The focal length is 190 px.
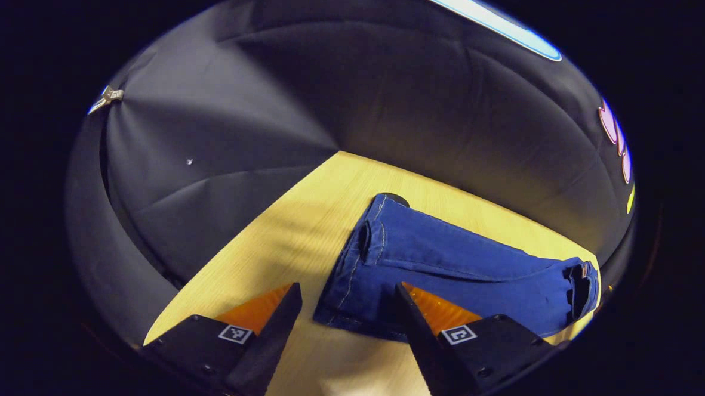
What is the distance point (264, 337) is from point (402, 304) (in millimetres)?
104

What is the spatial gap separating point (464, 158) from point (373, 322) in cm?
29.5

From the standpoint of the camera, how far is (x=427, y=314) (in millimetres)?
91

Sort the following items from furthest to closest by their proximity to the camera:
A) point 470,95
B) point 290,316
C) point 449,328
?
point 470,95 > point 290,316 > point 449,328

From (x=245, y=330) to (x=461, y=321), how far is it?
0.119 metres

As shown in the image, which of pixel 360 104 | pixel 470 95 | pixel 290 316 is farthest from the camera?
pixel 360 104

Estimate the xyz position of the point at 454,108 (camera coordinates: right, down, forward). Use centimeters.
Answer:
(14.2, -14.3, 21.1)

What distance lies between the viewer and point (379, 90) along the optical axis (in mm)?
230

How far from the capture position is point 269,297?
0.107 meters

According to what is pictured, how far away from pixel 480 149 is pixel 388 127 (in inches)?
6.07

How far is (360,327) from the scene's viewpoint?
0.440ft

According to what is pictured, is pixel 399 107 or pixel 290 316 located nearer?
pixel 290 316

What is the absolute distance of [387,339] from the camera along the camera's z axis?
129mm

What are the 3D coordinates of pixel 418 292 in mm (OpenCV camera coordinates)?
(52, 82, 125)

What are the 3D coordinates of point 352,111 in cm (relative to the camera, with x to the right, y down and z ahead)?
(0.1, -15.5, 27.4)

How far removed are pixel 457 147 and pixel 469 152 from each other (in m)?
0.024

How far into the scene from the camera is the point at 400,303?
129mm

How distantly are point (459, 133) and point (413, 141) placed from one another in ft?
0.251

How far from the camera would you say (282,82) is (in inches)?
9.43

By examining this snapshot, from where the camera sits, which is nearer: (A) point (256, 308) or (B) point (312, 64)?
(A) point (256, 308)

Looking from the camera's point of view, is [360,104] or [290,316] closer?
[290,316]

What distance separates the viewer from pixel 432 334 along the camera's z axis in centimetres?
6.9

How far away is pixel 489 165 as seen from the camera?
0.847 ft
